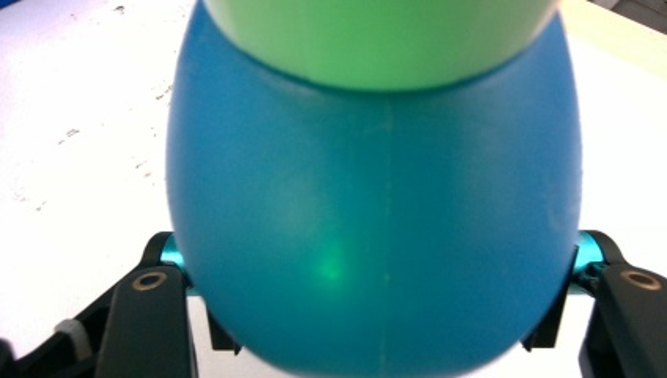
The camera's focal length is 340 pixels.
Q: How far off is the point at (139,134) from whoever took this picture?
A: around 24.4 centimetres
Q: Distance, the point at (162,27) to the point at (139,134)?
A: around 11.9 centimetres
Q: Identify whichever of the point at (46,90) and the point at (656,203) lies farther from the camera.
A: the point at (46,90)
Q: What's the depth to the point at (84,241)?
A: around 20.5 centimetres
Q: i need the depth for the point at (162,27)
A: around 30.1 centimetres
